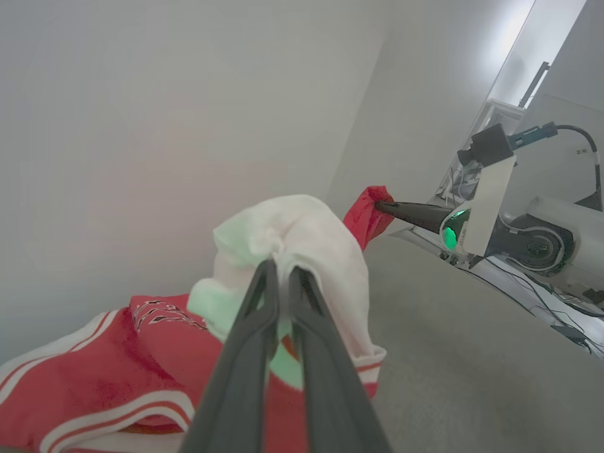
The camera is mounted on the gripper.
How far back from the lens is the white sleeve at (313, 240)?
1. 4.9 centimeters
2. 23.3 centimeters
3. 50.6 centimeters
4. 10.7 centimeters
4
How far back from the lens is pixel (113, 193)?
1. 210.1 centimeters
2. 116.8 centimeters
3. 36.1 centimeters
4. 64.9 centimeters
3
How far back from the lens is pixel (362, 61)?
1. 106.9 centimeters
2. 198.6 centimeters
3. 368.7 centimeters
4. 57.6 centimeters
4
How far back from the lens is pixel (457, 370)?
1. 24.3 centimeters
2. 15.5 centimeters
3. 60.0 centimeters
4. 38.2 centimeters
4
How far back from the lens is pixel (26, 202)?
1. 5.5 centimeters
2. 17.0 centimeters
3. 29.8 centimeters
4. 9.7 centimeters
3
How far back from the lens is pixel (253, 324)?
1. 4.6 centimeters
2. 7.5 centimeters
2
